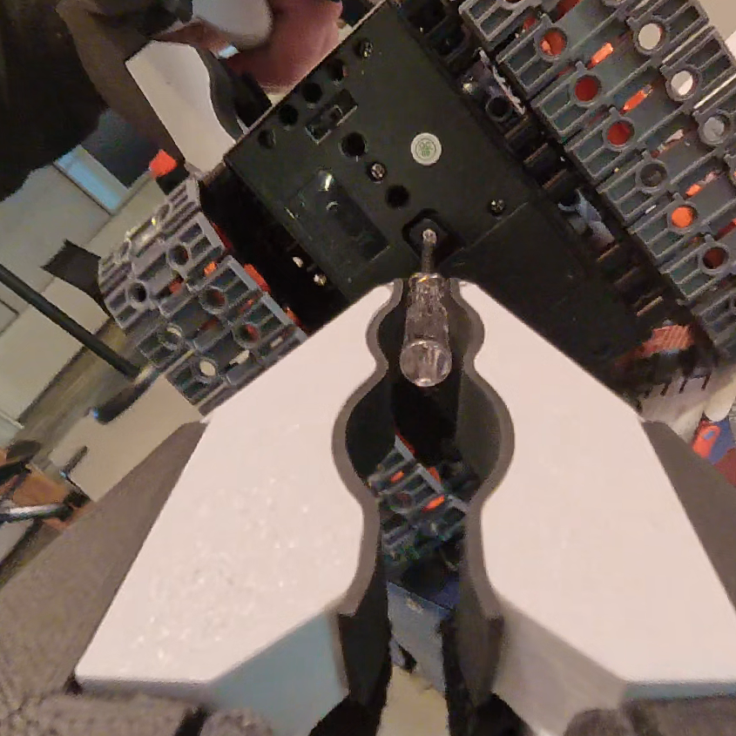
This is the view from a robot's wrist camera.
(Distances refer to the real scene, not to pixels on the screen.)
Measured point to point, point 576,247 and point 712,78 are 4.7 centimeters apart.
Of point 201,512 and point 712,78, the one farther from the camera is point 712,78.
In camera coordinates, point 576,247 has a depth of 16.9 centimeters.
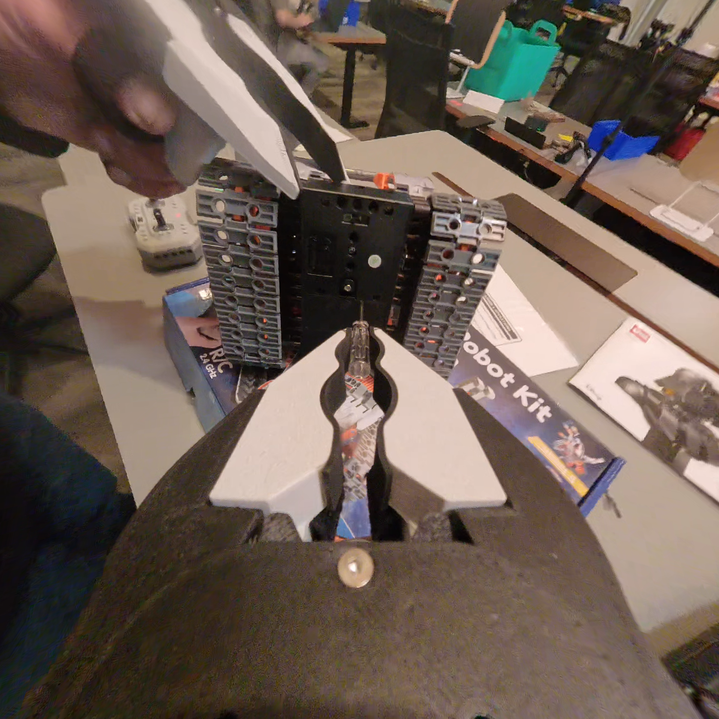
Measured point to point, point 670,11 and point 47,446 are 909.1 centimeters apart.
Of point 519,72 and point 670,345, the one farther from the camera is point 519,72.
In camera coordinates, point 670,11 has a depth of 488.0 centimeters.
